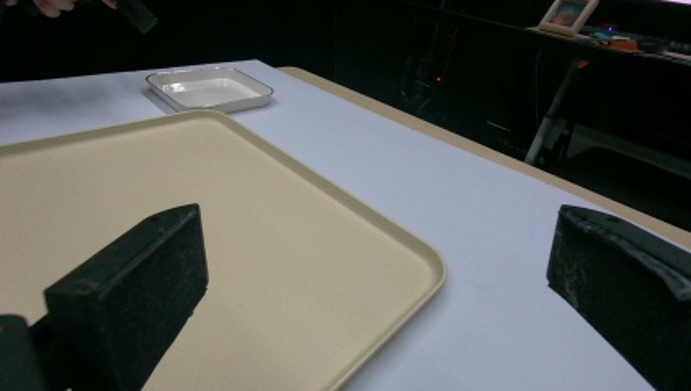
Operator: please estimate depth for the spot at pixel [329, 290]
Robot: 25.8 centimeters
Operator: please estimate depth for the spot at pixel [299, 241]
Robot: 29.8 centimeters
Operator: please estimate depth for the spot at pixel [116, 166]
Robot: 35.3 centimeters
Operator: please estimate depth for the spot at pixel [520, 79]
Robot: 179.0 centimeters
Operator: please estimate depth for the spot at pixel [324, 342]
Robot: 22.3 centimeters
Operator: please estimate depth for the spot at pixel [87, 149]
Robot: 37.2 centimeters
